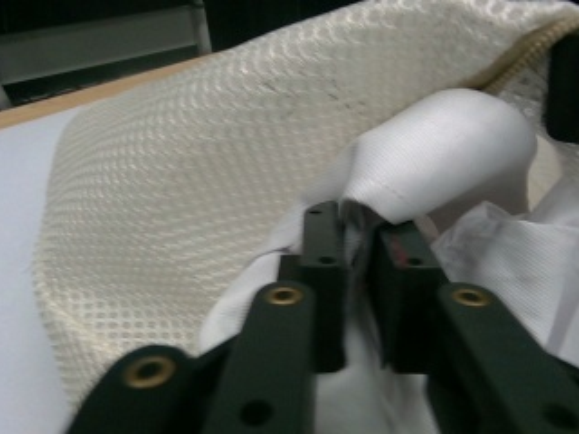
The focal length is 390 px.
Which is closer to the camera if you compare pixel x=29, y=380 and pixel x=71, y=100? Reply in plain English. Pixel x=29, y=380 is nearer the lens.
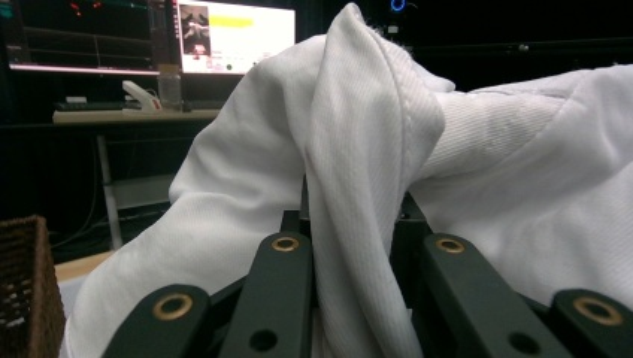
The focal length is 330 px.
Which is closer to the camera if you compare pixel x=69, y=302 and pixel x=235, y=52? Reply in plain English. Pixel x=69, y=302 is nearer the lens.
